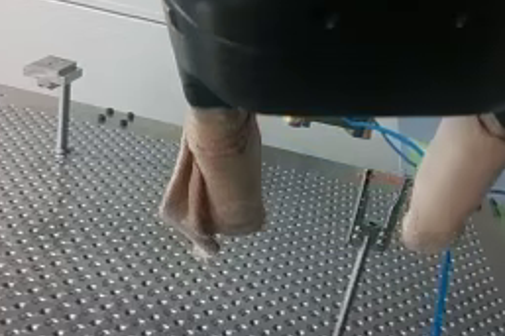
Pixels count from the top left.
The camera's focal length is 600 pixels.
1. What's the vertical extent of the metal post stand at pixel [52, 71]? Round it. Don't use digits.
Eleven centimetres.
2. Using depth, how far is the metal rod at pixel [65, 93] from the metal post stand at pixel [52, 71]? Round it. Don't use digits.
Six centimetres.
